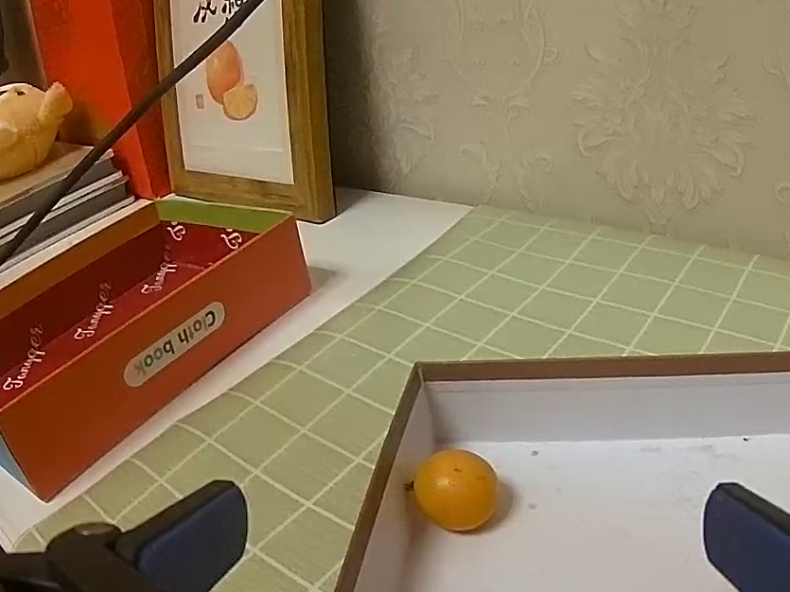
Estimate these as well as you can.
What's the 3D distance the orange seen at (456, 488) to the plush toy seen at (4, 130)? Answer in cm.

about 70.0 centimetres

Tell me if the orange seen at (456, 488) is wider than 2 centimetres. Reply YES or NO.

YES

From the camera, how far is the orange seen at (456, 488)? Answer in cm.

about 26.8 centimetres

Depth-wise, the plush toy seen at (4, 130) or the box seen at (109, 308): which comes first?

the box

